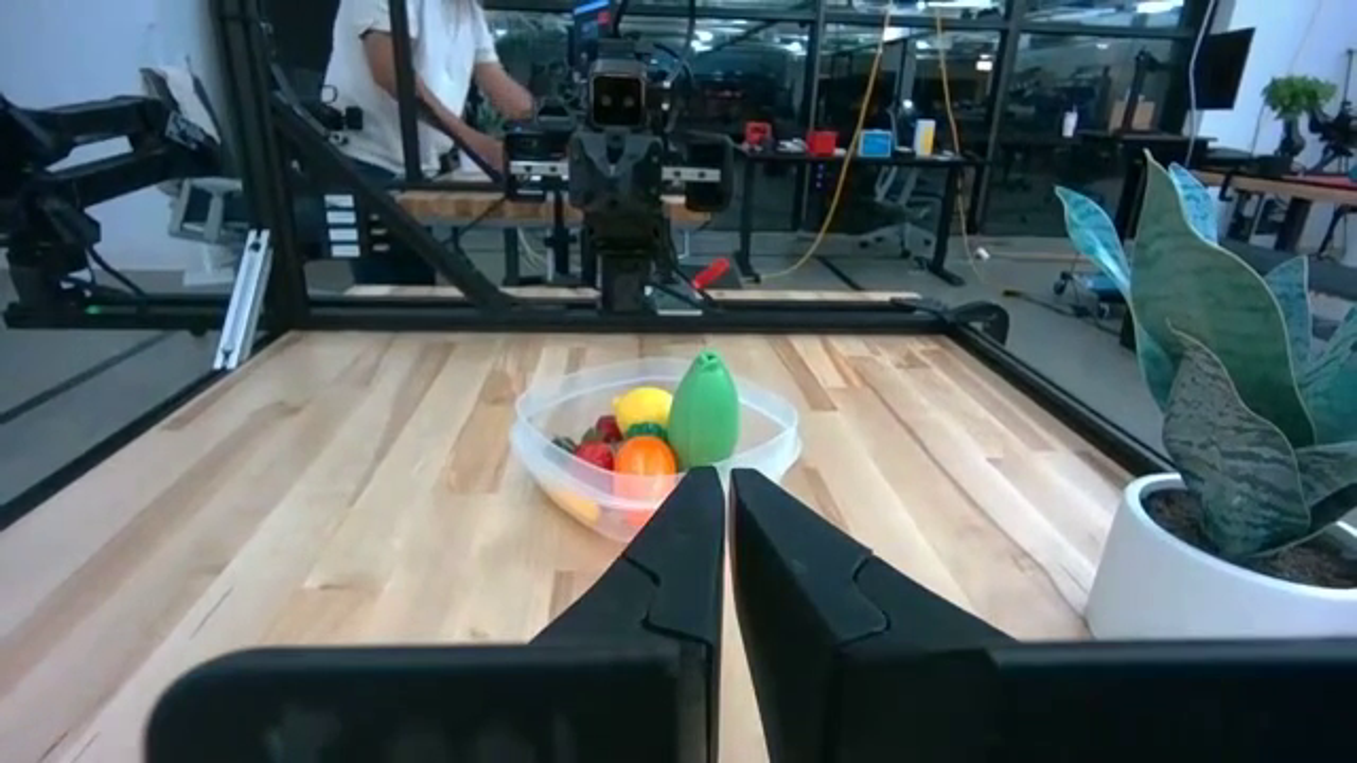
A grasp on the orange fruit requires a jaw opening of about 3.5 cm.
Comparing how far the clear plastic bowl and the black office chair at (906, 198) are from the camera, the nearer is the clear plastic bowl.
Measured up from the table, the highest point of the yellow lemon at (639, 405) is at 5.8 cm.
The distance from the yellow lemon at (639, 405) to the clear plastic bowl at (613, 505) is 8.3 cm.
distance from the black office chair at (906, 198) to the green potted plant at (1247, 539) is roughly 446.6 cm
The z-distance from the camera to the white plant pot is 30.8 cm.
